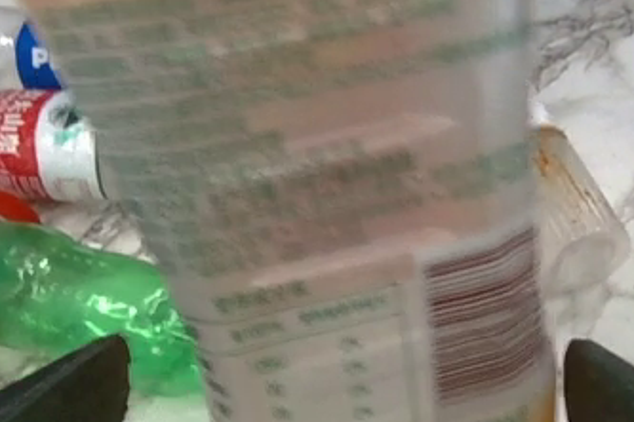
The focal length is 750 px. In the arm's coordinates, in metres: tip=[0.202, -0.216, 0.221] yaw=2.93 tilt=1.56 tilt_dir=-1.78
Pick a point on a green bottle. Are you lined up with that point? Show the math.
Green bottle: pixel (44, 295)
Going straight down, the gripper lands at: (345, 356)
Offset right in the image ≈ -0.150 m
Offset up in the image ≈ 0.125 m
Image right, in the arm's axes = (cos(yaw), sin(yaw)) = (cos(2.93), sin(2.93)) = (-0.978, 0.210)
Image up, in the arm's axes = (-sin(yaw), cos(yaw)) = (-0.210, -0.978)
Move = offset right · image right + offset up · image up = -0.150 · (-0.978, 0.210) + 0.125 · (-0.210, -0.978) = (0.120, -0.154) m
Goal = tip + move = (0.202, -0.216) + (0.120, -0.154) = (0.322, -0.370) m
Distance to move = √(0.120² + (-0.154)²) = 0.195 m
Lined up (within 0.02 m)? 0.195 ≥ 0.02, so no
